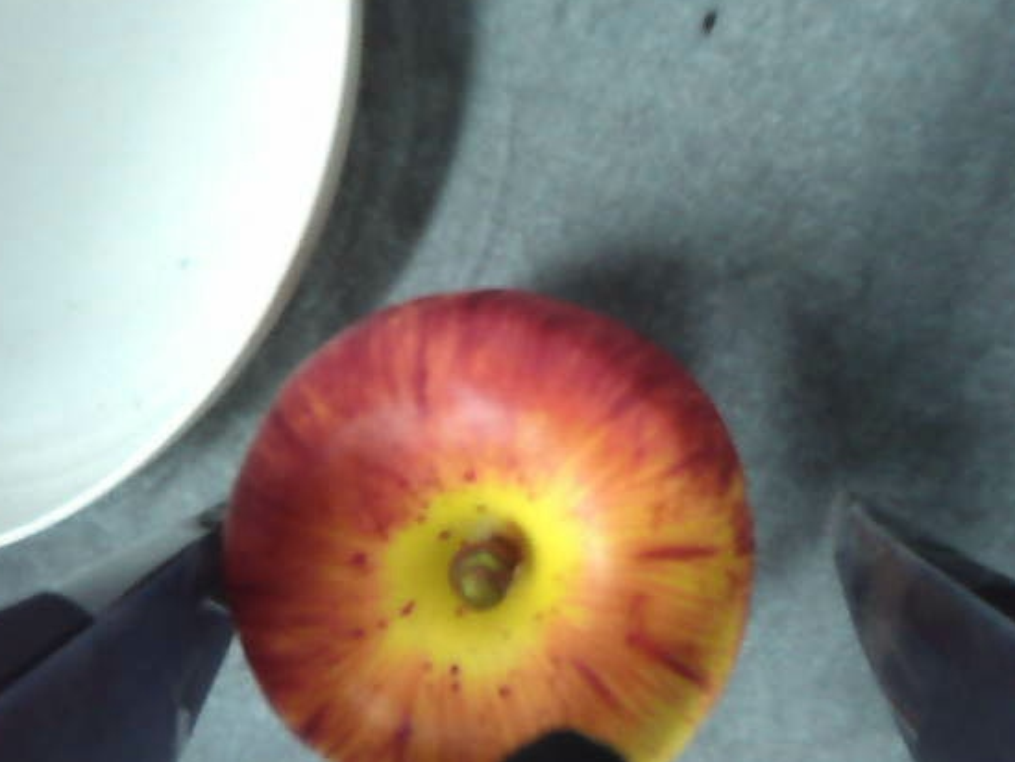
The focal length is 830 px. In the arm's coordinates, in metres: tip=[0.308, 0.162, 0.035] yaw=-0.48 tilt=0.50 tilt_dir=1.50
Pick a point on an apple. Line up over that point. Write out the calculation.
Apple: pixel (490, 546)
Going straight down, the gripper lands at: (550, 517)
Offset right in the picture ≈ 0.000 m
Offset up in the picture ≈ 0.000 m
Picture right, in the arm's axes = (cos(yaw), sin(yaw)) = (cos(-0.48), sin(-0.48)) = (0.887, -0.462)
Picture up, in the arm's axes = (-sin(yaw), cos(yaw)) = (0.462, 0.887)
Move = offset right × picture right + offset up × picture up = 0.000 × (0.887, -0.462) + 0.000 × (0.462, 0.887) = (0.000, 0.000) m
New position = tip + move = (0.308, 0.162) + (0.000, 0.000) = (0.308, 0.162) m
Length of the move = √(0.000² + 0.000²) = 0.000 m
Lined up to begin with (within 0.02 m)? 0.000 < 0.02, so yes
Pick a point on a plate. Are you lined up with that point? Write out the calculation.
Plate: pixel (113, 193)
Going straight down, the gripper lands at: (550, 517)
Offset right in the picture ≈ -0.101 m
Offset up in the picture ≈ 0.062 m
Picture right, in the arm's axes = (cos(yaw), sin(yaw)) = (cos(-0.48), sin(-0.48)) = (0.887, -0.462)
Picture up, in the arm's axes = (-sin(yaw), cos(yaw)) = (0.462, 0.887)
Move = offset right × picture right + offset up × picture up = -0.101 × (0.887, -0.462) + 0.062 × (0.462, 0.887) = (-0.061, 0.102) m
New position = tip + move = (0.308, 0.162) + (-0.061, 0.102) = (0.247, 0.264) m
Length of the move = √((-0.061)² + 0.102²) = 0.119 m
Lined up (within 0.02 m)? 0.119 ≥ 0.02, so no
